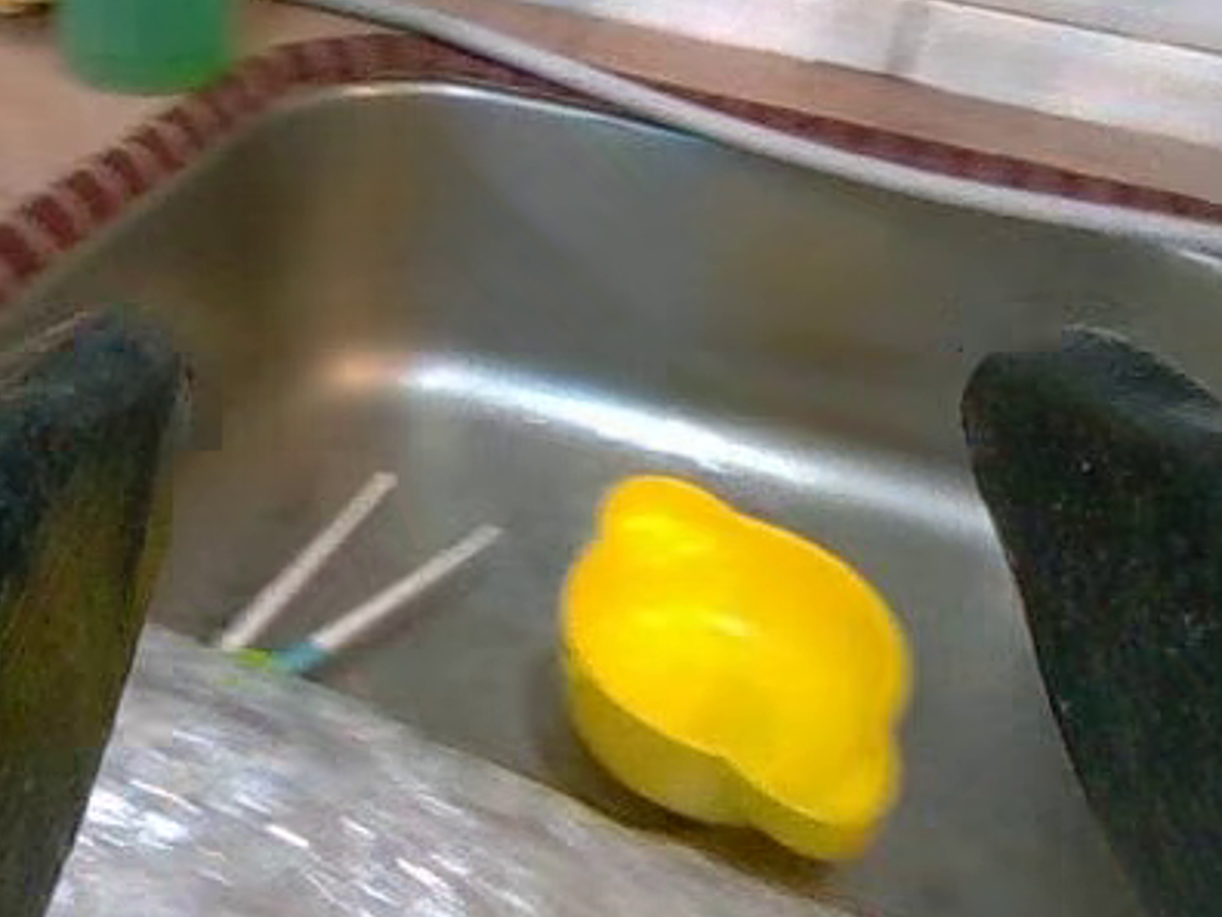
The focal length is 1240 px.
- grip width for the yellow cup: 4.4 inches
